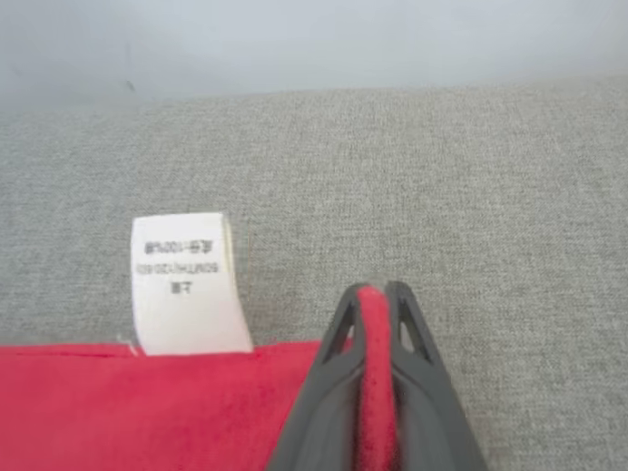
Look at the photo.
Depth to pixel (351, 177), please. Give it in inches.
About 7 inches.
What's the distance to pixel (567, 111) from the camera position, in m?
About 0.19 meters.
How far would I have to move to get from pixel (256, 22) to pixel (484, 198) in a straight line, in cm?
About 27 centimeters.
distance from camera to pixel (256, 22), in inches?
About 14 inches.
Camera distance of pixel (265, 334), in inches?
About 5 inches.
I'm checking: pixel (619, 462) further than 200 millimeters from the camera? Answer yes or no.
No.
